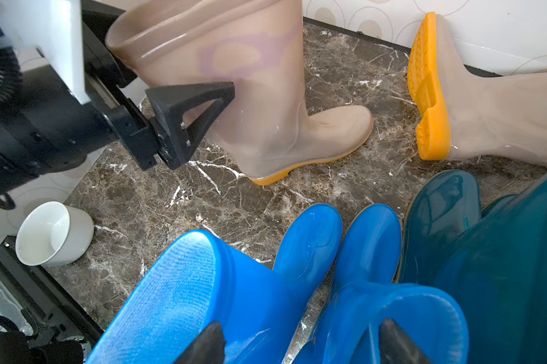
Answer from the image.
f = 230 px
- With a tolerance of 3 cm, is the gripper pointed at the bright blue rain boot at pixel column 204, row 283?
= no
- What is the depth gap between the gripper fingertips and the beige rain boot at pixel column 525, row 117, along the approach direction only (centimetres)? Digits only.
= 29.6
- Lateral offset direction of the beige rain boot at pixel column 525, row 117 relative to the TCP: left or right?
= right
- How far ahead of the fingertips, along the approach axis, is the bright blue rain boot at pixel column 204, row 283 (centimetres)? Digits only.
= 1.9
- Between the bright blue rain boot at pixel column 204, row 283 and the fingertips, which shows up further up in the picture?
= the bright blue rain boot at pixel column 204, row 283
